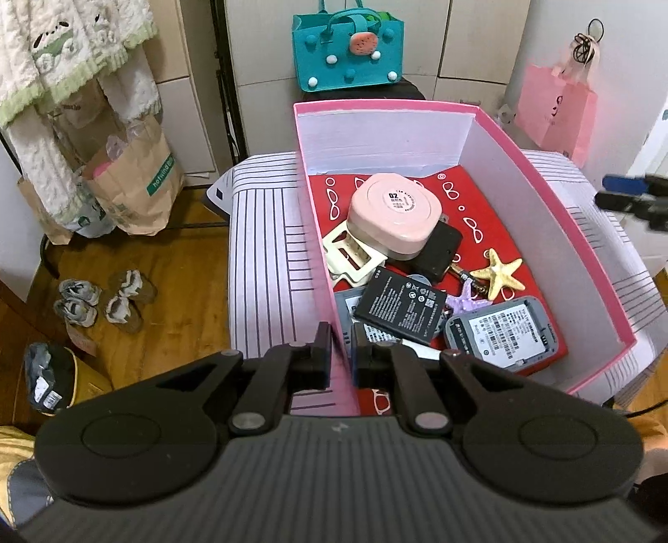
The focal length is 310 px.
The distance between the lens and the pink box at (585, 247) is 188 millimetres.
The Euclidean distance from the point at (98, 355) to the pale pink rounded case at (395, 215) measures 1151 millimetres.
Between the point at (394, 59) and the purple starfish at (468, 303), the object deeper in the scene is the point at (394, 59).
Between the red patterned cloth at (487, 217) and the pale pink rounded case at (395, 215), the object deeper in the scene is the red patterned cloth.
